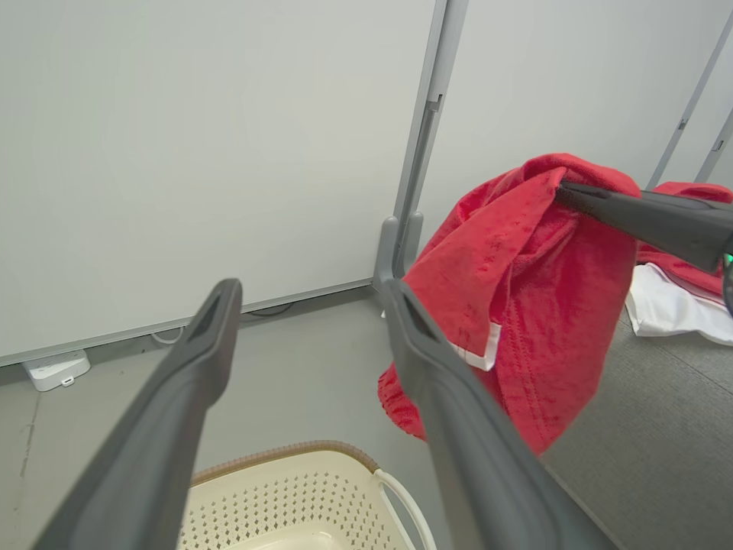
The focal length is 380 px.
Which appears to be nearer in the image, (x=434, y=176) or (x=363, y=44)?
(x=363, y=44)

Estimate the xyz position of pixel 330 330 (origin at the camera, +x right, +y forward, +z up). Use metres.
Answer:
(-0.083, 0.855, -0.127)

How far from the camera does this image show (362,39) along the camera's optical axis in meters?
0.606

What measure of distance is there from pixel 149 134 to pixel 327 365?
523 mm

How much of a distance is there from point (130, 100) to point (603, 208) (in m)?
0.558

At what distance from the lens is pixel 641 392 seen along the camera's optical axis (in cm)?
40.2

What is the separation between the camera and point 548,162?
0.207 meters

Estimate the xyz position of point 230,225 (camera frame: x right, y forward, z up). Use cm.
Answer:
(-24.4, 64.6, 8.8)

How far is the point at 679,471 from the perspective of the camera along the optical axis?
14.71 inches

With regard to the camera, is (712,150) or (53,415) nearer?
(53,415)

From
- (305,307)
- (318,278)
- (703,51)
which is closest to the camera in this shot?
(318,278)

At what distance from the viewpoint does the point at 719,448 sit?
351 mm

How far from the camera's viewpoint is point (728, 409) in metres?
0.355

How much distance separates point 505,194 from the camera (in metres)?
0.205

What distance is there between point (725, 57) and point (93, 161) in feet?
5.615

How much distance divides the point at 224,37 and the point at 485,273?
52.1cm

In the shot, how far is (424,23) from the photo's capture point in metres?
0.653

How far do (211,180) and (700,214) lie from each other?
59.2 centimetres

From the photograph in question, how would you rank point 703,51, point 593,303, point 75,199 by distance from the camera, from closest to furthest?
point 593,303 < point 75,199 < point 703,51

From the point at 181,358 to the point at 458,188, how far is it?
91.0 centimetres

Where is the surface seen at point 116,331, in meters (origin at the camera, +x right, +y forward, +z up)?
(-0.451, 0.626, -0.103)

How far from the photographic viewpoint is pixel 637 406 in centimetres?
40.4
